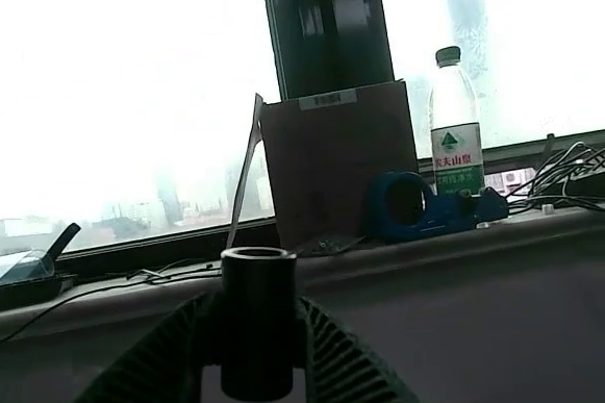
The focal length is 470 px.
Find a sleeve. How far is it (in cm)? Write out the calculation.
Position in the image: (259, 330)
Opposite edges: (214, 322), (297, 326)
Span in pixels = sqrt((297 - 214)**2 + (326 - 322)**2) = 83 px
True span ~ 2.3 cm
Depth = focal length * true span / span in pixels = 470 * 2.3 / 83 = 13.0 cm
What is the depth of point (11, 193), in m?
0.791
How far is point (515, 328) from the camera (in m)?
0.581
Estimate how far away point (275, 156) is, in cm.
57.1
